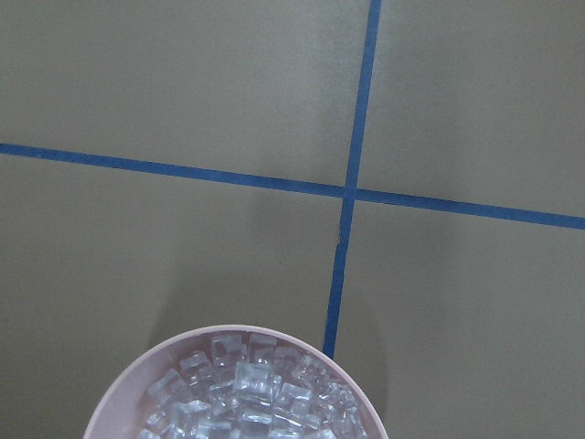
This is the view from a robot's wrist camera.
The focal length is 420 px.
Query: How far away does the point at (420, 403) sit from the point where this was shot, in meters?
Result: Roughly 0.345 meters
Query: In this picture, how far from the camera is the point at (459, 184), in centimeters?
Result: Roughly 36.3 centimeters
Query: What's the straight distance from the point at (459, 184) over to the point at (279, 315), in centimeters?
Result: Roughly 19.1 centimeters
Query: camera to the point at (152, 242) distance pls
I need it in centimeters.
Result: Roughly 37.7 centimeters
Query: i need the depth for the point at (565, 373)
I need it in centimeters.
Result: Roughly 34.0 centimeters
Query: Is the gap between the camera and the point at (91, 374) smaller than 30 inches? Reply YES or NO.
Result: YES
